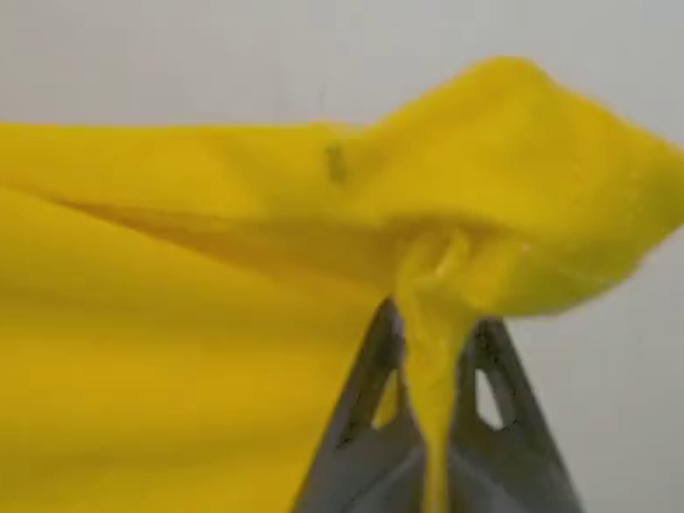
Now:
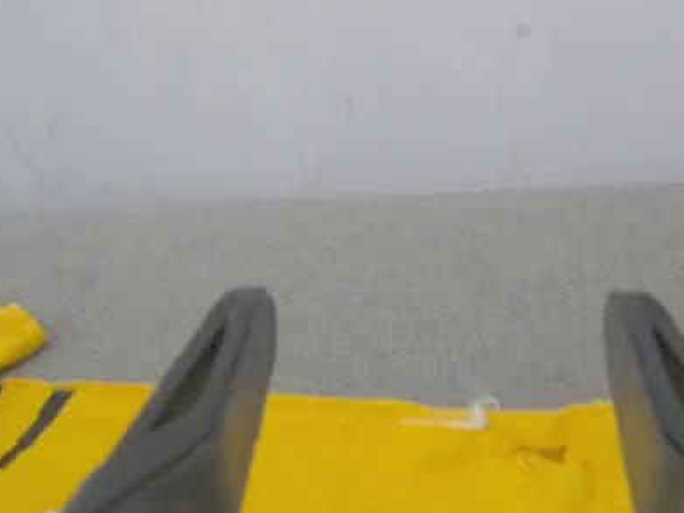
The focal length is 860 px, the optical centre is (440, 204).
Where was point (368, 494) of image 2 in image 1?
out of view
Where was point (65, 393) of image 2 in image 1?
out of view
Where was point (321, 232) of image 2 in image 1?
out of view
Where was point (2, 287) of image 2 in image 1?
out of view
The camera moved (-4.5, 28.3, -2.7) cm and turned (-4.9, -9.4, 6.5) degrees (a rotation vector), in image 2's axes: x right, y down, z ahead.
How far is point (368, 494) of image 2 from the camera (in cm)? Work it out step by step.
Match in image 1: out of view, so can't triangulate
Depth ≈ 28.2 cm
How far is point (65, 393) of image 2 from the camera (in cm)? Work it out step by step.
Match in image 1: out of view, so can't triangulate
Depth ≈ 34.3 cm
